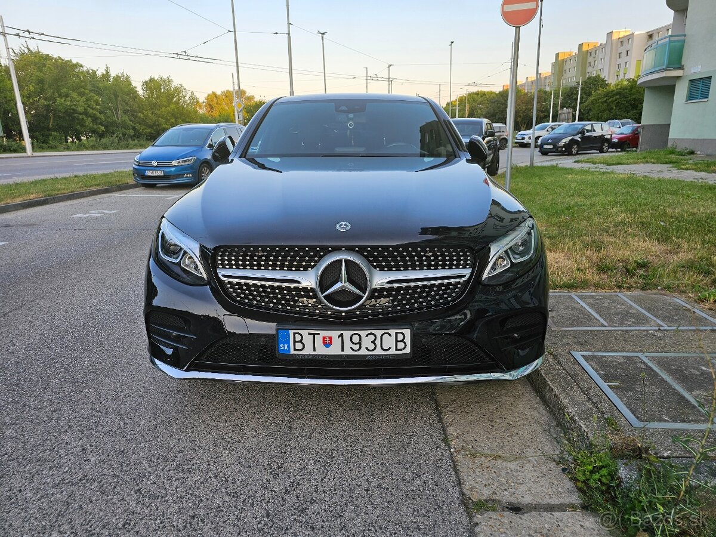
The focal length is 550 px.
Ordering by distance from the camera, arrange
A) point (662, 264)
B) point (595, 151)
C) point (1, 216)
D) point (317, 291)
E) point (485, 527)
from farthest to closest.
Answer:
point (595, 151) → point (1, 216) → point (662, 264) → point (317, 291) → point (485, 527)

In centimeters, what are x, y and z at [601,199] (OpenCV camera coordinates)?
(375, -106, 850)

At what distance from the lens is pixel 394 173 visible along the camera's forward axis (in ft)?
9.73

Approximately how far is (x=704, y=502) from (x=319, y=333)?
4.70ft

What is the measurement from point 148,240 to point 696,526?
21.4 ft

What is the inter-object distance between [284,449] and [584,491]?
119cm

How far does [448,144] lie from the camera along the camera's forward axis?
12.1 feet

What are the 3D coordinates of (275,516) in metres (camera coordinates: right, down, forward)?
(-0.29, 0.86, 1.92)

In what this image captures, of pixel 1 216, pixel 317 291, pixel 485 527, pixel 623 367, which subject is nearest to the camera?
pixel 485 527

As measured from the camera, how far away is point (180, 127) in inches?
569

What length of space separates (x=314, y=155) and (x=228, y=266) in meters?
1.45

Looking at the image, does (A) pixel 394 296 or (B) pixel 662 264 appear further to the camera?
(B) pixel 662 264

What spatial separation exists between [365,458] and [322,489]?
27cm

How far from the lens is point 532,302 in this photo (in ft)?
7.64

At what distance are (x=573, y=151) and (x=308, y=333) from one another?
27.0 metres

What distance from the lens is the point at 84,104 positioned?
52531 mm

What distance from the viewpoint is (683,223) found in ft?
20.4

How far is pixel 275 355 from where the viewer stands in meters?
2.25

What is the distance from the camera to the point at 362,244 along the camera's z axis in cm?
221

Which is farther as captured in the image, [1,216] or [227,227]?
[1,216]

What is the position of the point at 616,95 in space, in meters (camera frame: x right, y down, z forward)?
(30.22, -20.23, 64.75)

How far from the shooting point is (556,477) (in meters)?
2.13
